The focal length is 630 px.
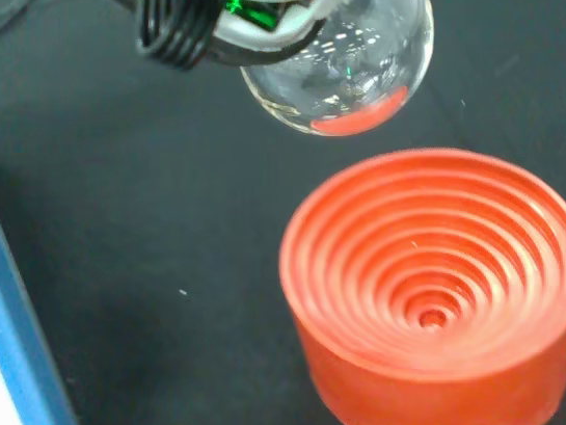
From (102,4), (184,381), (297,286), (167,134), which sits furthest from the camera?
(102,4)

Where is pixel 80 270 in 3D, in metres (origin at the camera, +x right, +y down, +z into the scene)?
(-0.091, 0.026, 0.289)

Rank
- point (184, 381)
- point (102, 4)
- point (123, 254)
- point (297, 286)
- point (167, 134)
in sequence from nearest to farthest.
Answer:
point (297, 286) < point (184, 381) < point (123, 254) < point (167, 134) < point (102, 4)

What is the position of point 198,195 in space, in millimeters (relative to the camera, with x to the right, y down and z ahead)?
(-41, -8, 310)

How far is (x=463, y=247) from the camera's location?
22.7cm

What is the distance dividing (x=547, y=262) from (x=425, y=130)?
12.8 cm

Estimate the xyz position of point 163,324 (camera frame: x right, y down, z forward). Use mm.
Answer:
(-49, 46, 262)

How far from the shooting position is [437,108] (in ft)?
1.08

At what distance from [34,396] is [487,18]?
0.32 metres

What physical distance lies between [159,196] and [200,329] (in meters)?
0.08

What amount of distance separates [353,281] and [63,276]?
14.0 centimetres

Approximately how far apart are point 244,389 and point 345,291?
5.7 centimetres

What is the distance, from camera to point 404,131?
1.050 feet

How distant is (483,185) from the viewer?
22.5 cm

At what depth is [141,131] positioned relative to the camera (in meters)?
0.35

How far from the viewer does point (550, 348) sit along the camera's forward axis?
180mm

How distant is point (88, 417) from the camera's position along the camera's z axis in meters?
0.24

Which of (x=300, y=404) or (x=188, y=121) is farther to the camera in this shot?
(x=188, y=121)

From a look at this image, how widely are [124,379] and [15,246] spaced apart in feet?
0.33

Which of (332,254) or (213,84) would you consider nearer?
(332,254)

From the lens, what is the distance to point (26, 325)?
0.700 ft

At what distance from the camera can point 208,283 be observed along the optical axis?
0.27m

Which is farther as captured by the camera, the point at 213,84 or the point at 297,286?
the point at 213,84
